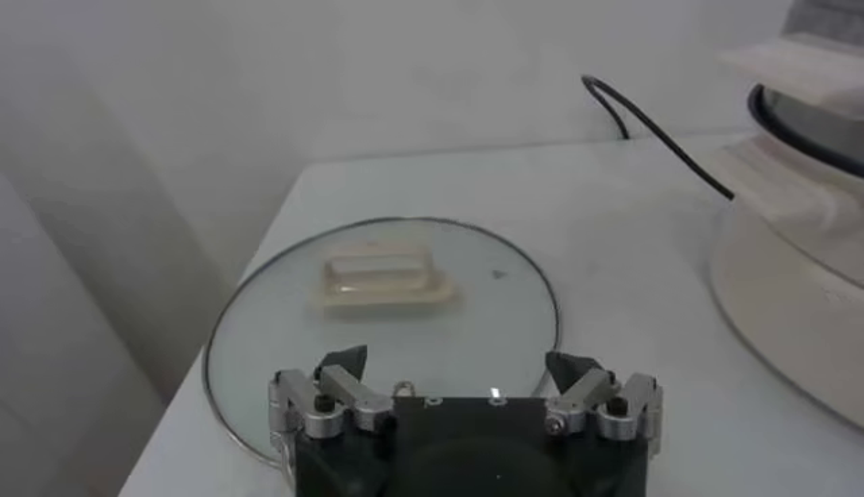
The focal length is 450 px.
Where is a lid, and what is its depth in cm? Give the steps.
Position in the image: (463, 346)
Endpoints: (203, 373), (548, 281)
Size in pixels = sqrt((548 - 203)**2 + (373 - 281)**2) = 357 px
True size ~ 28.1 cm
Depth = focal length * true size / size in pixels = 450 * 28.1 / 357 = 35.4 cm
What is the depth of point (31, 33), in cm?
53.9
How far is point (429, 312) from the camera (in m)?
0.357
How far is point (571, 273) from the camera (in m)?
0.391
